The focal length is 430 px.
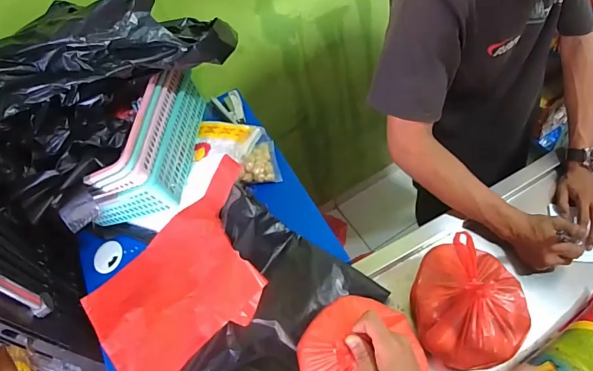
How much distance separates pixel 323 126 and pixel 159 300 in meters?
0.852

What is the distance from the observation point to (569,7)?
58.6cm

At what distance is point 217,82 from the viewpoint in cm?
104.7

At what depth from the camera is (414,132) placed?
0.643 meters

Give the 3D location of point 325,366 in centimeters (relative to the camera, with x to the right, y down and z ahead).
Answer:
(3.8, 22.6, 50.3)

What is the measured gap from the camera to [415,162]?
0.643m

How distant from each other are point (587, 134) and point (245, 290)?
65.2cm

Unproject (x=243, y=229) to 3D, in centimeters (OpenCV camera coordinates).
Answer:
(-8.1, 6.7, 65.0)

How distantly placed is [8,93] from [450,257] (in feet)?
2.320

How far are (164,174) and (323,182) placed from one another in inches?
36.55

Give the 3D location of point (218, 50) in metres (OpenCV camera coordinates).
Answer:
(-0.131, -0.235, 0.704)

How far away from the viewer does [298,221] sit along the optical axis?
74.7 centimetres

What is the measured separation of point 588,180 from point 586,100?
0.142m

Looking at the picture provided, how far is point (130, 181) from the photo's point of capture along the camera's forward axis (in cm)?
63.7

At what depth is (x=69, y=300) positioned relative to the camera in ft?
2.681

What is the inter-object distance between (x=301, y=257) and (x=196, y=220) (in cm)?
19.7

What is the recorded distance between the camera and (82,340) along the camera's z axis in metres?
0.759

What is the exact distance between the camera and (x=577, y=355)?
427 millimetres
